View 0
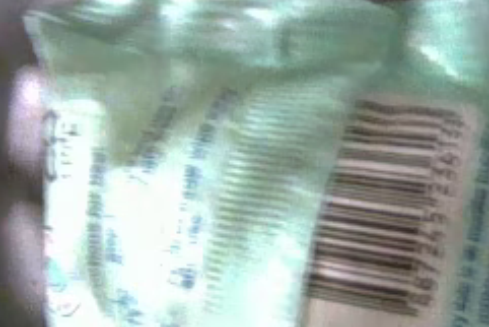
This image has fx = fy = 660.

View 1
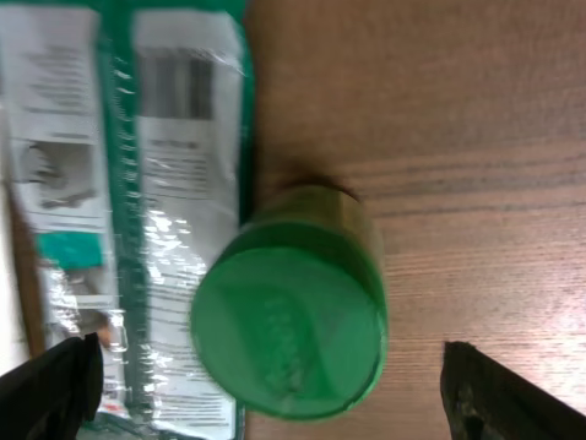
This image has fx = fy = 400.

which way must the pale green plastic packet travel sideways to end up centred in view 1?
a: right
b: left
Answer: a
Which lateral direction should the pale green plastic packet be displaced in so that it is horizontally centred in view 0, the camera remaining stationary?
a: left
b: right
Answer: a
